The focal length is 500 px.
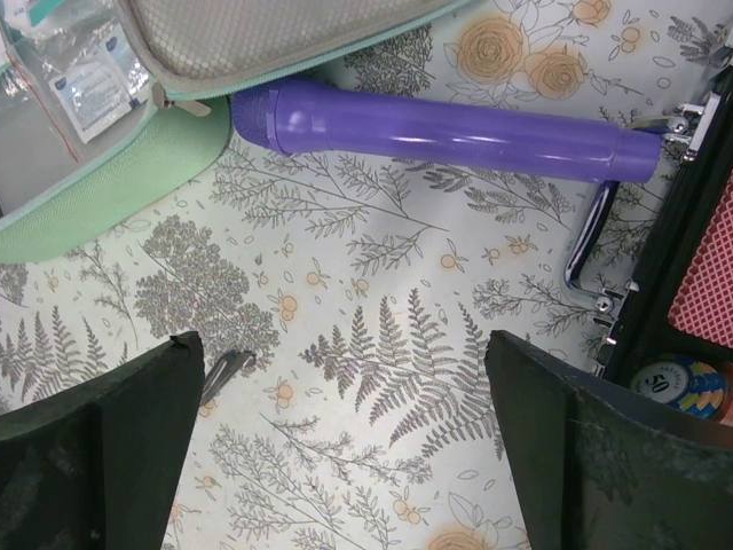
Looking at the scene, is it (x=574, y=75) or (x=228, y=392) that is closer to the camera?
(x=574, y=75)

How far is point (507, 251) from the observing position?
29.7 centimetres

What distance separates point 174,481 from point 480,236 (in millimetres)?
227

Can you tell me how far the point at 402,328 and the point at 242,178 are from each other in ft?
0.49

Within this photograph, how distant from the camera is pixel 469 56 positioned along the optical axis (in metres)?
0.30

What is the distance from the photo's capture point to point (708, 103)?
9.39 inches

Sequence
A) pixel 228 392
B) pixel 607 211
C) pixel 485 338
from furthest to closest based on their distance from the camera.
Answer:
pixel 228 392
pixel 485 338
pixel 607 211

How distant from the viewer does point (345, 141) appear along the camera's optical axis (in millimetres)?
285

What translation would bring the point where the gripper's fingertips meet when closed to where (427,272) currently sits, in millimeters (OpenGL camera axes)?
(44, 22, -160)

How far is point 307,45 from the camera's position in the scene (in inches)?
10.26

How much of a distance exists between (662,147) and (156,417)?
0.930 feet

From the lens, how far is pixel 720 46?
9.52 inches

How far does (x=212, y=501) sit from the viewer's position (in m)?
0.35

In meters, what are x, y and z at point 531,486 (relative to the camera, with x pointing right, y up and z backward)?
(0.038, -0.049, -0.114)

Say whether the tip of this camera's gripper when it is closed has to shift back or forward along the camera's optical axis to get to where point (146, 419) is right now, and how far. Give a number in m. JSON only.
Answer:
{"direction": "back", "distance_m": 0.045}

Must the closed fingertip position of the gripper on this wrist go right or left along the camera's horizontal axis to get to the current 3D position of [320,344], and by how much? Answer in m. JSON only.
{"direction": "left", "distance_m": 0.024}

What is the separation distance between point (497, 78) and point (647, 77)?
80 mm

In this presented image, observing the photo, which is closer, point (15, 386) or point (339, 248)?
point (339, 248)

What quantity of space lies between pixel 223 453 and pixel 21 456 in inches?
12.06

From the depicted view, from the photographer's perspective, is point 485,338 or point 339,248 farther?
point 339,248

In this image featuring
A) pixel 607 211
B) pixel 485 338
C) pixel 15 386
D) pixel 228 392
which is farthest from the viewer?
pixel 15 386

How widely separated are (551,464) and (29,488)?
0.09 meters

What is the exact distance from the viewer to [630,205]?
11.04 inches

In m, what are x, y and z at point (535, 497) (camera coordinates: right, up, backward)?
(0.038, -0.050, -0.112)

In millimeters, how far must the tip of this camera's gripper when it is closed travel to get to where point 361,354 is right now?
175

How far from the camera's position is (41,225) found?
0.31 metres

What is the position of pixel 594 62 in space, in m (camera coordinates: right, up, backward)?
(0.128, 0.120, -0.283)
